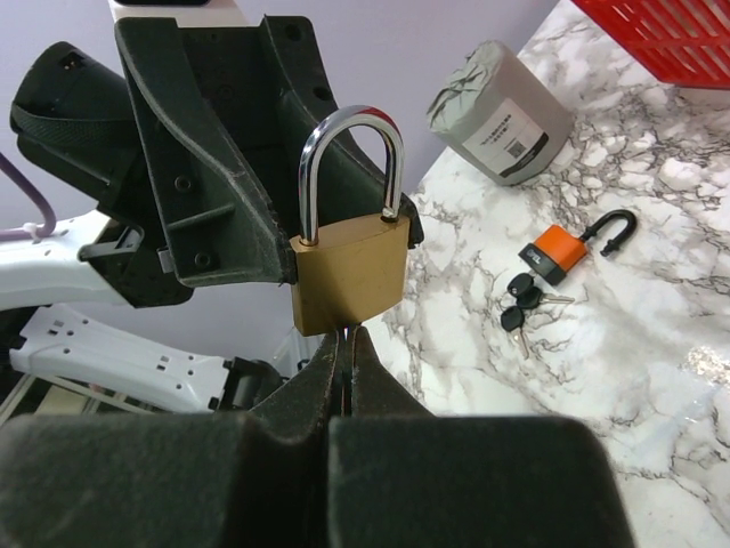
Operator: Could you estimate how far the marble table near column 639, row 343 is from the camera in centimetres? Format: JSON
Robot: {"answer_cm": 30.0}
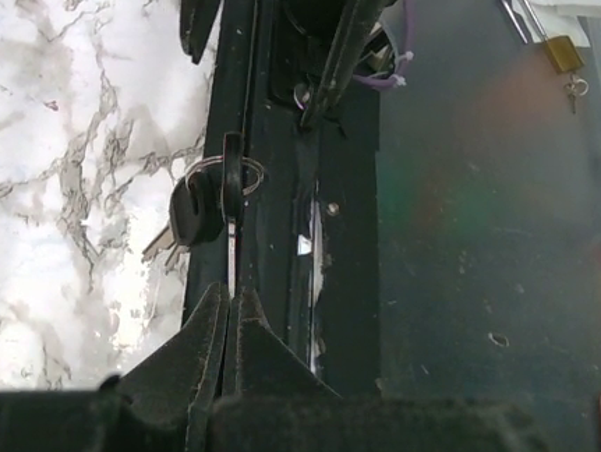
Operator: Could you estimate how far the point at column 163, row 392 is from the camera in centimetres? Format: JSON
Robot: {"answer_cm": 7.7}
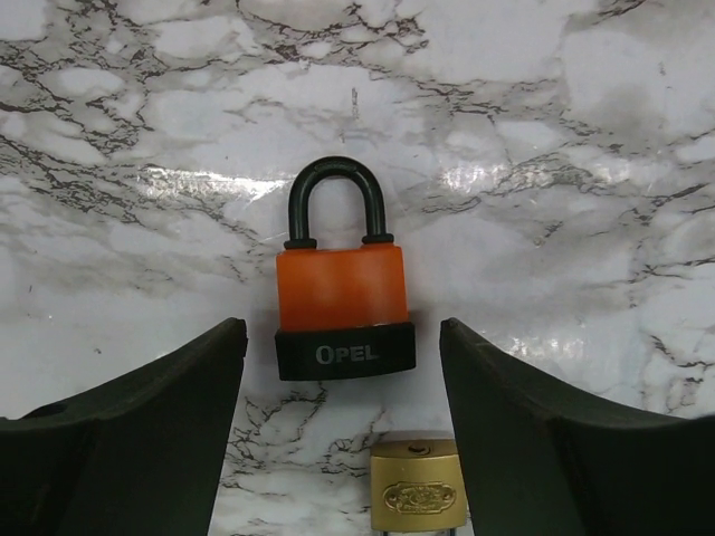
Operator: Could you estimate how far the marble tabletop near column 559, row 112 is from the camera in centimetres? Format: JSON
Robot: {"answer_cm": 15.4}
